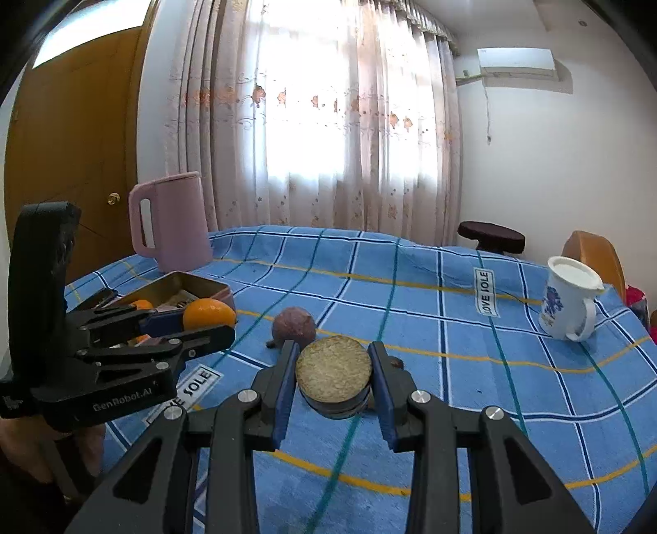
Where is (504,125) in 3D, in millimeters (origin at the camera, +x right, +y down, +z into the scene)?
(1628, -1477, 1592)

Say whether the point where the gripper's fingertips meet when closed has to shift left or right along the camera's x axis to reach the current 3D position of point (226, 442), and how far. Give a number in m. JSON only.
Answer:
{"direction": "left", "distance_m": 0.031}

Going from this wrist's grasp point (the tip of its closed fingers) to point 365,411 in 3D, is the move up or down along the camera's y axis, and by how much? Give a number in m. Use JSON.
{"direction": "down", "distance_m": 0.072}

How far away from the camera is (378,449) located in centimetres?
15.6

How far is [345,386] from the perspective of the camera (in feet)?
0.33

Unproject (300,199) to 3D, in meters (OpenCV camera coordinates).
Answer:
(-0.169, -0.461, 1.327)

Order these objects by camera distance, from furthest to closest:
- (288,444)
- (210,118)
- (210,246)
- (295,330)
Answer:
(210,118), (210,246), (295,330), (288,444)

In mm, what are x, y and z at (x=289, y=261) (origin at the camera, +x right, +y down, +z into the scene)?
(-82, -43, 487)

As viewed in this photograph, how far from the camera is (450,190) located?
2.09 meters

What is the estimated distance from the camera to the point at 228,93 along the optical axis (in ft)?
2.80

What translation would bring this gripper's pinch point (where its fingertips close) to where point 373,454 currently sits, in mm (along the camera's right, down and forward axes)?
(30, 90, 23)

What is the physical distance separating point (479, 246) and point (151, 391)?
2.14 meters

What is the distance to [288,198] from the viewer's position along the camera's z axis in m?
1.28

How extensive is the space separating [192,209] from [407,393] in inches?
21.47

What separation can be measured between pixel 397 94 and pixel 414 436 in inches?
78.47

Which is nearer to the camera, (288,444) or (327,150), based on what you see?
(288,444)

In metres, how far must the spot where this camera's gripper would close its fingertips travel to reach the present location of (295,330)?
0.12

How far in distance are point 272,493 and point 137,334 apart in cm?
15.1

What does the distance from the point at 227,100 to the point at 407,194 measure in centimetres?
141.7

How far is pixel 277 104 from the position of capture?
1.02 m

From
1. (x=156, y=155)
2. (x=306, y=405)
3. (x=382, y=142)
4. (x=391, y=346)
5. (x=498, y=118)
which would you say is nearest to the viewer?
(x=306, y=405)

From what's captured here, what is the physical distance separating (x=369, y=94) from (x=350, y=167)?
53.9 centimetres

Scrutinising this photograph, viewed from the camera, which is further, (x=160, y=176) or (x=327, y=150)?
(x=327, y=150)

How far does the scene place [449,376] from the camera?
217 millimetres

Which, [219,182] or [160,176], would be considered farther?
[219,182]

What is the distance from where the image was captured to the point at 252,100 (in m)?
0.95

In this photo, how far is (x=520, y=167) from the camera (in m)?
1.64
